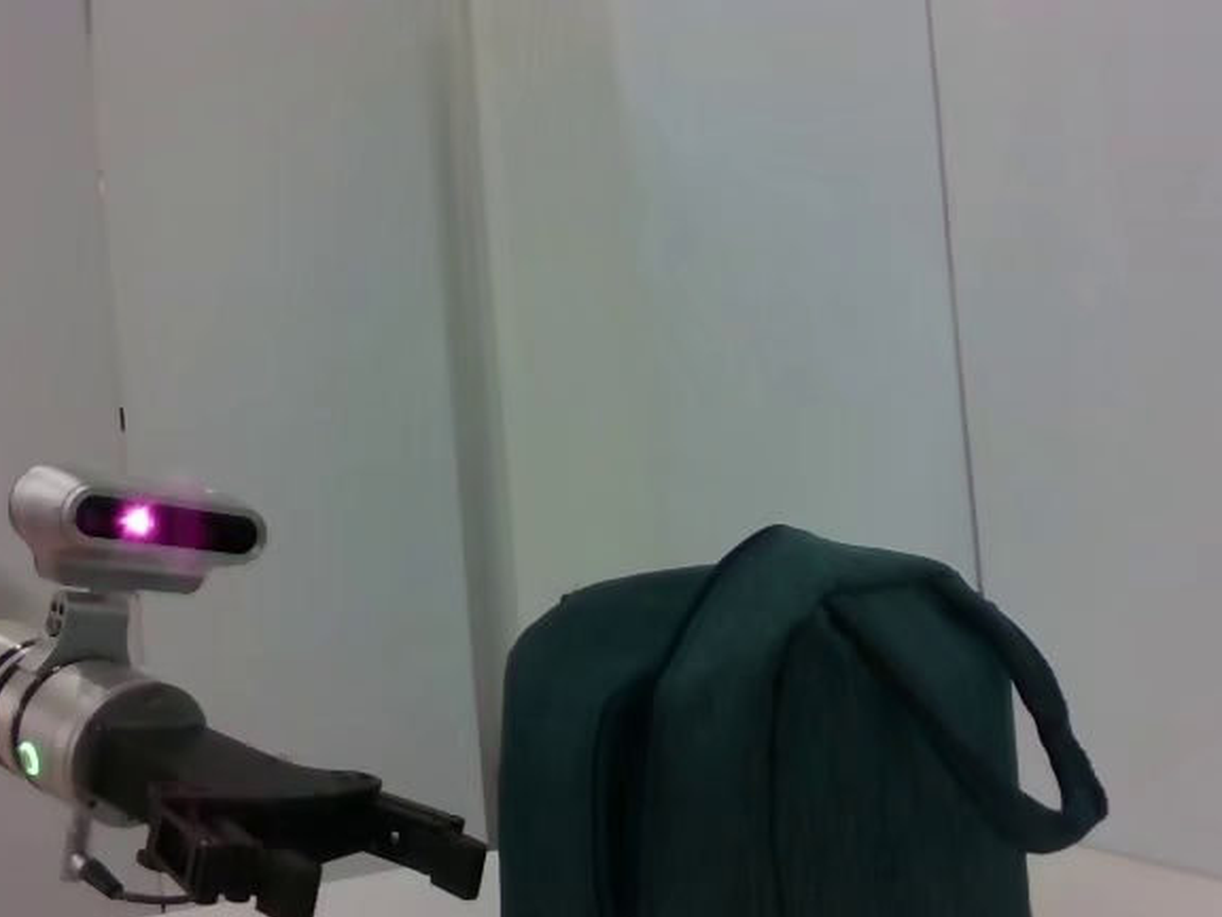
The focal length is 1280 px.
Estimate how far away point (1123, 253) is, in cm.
67.3
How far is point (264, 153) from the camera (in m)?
1.424
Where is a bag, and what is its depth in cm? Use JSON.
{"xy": [758, 754], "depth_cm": 37.6}
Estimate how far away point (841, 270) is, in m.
0.860
